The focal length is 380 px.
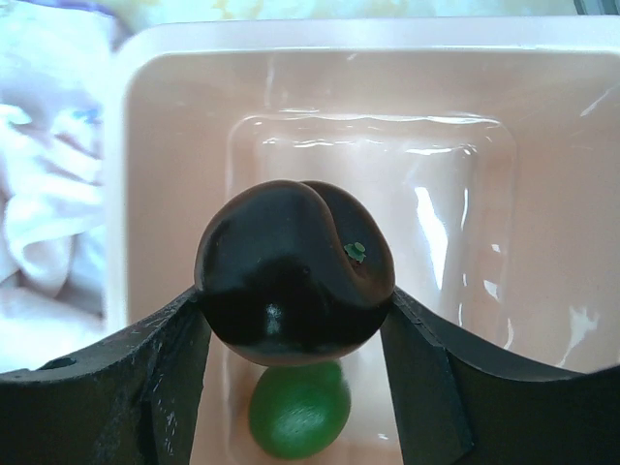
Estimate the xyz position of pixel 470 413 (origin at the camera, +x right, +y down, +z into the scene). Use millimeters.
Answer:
(29, 33, 69)

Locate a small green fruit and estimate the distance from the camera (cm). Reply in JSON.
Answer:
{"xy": [298, 412], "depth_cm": 24.8}

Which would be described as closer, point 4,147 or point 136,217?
point 136,217

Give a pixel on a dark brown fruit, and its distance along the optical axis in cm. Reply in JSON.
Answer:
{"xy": [290, 271], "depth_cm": 10.7}

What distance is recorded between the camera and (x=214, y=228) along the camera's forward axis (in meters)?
0.117

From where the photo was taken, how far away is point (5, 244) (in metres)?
0.262

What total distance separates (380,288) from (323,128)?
0.580 feet

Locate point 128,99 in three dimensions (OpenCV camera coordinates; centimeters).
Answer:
(-7.4, -5.5, 15.2)

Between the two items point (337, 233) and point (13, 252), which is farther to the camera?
point (13, 252)

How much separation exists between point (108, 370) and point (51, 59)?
270 mm

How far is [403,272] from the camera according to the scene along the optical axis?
28.3cm

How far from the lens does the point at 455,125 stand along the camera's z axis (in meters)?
0.245

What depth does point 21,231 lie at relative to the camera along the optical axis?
0.840 feet

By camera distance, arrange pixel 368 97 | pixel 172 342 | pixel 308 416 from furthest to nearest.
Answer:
pixel 308 416, pixel 368 97, pixel 172 342

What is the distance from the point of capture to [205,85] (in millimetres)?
185

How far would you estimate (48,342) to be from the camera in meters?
0.255

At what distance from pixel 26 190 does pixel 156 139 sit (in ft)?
0.471

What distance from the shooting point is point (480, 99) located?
20.3 centimetres
